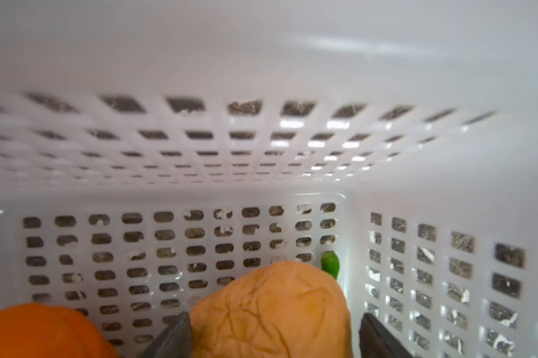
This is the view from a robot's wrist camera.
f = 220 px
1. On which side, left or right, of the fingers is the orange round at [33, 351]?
To bring the tool in line with the orange round at [33, 351], nudge it left.
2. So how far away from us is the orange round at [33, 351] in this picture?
The range from the camera to the orange round at [33, 351] is 3.0 inches.
